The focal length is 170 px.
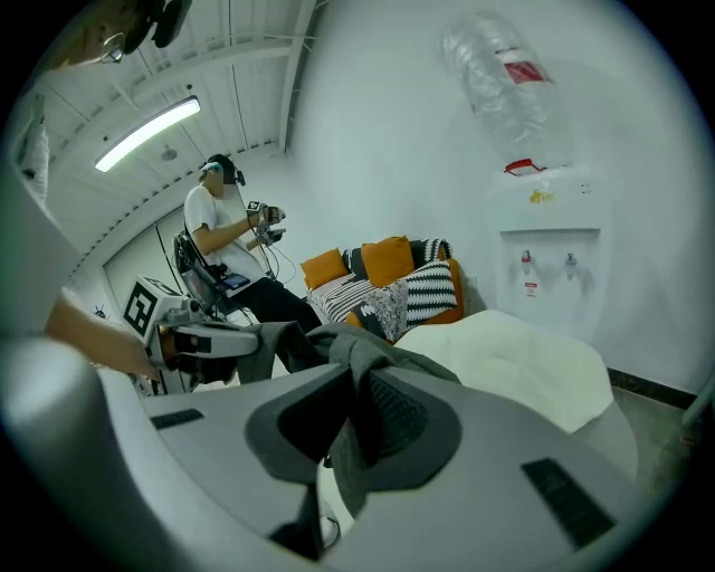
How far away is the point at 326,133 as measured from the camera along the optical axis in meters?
1.267

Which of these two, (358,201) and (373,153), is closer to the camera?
(373,153)

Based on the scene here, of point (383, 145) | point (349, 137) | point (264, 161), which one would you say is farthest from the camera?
point (264, 161)

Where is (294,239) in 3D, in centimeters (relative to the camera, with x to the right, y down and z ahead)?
(-93.9, -63.5, 229.9)

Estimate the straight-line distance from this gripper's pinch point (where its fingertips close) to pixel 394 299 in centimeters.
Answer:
59.2

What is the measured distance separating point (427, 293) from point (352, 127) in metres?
1.292

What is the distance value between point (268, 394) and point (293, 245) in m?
2.502

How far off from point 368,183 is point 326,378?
1.362 metres

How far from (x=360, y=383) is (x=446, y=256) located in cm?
96.5

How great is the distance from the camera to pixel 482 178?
536mm

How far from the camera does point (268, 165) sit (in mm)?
2070

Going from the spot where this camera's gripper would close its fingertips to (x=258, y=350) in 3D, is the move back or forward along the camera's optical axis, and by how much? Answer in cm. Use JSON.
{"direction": "forward", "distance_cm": 7.2}

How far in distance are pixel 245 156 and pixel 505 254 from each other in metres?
3.220

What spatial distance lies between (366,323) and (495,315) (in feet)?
1.450

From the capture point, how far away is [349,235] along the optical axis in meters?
1.742

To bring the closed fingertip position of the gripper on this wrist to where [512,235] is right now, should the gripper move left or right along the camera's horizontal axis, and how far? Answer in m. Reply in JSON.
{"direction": "right", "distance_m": 0.380}

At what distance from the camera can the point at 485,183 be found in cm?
53.7

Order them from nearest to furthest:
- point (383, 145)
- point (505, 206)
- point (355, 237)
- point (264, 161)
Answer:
point (505, 206), point (383, 145), point (355, 237), point (264, 161)

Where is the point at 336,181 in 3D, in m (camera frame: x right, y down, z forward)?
(-0.224, -1.000, 1.499)

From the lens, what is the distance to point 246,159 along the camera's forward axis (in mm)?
1930

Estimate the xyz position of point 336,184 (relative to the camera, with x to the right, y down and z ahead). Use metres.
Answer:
(-0.225, -0.973, 1.517)

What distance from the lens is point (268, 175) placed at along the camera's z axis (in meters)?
2.092

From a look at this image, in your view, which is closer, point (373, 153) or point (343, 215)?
point (373, 153)

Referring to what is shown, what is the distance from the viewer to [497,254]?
1.259 feet

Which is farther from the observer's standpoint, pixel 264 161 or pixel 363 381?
pixel 264 161

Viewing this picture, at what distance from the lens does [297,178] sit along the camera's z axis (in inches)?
86.70

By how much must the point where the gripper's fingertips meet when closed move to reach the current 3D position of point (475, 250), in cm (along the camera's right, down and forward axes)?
(57.9, -21.6, 62.8)
